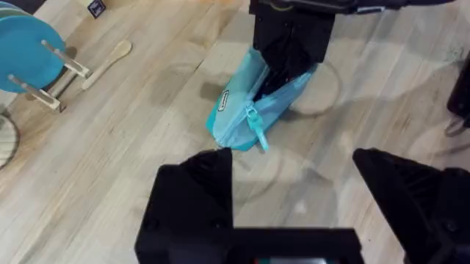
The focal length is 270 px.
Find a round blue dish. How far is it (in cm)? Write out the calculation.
Position in the image: (28, 61)
Opposite edges: (32, 17), (32, 86)
Size in pixels = 86 − 17 = 69 px
True size ≈ 10.3 cm
Depth = focal length × true size ÷ size in pixels = 270 × 10.3 ÷ 69 = 40.3 cm
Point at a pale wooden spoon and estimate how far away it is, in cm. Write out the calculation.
Position in the image: (121, 50)
Opposite edges: (83, 88), (129, 42)
Size in pixels = √((129 − 83)² + (88 − 42)²) = 65 px
True size ≈ 11.1 cm
Depth = focal length × true size ÷ size in pixels = 270 × 11.1 ÷ 65 = 46.1 cm
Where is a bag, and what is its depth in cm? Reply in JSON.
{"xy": [242, 117], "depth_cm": 33.6}
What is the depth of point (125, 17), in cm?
48.0
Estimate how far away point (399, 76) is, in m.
0.44
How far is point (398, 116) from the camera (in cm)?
42.4
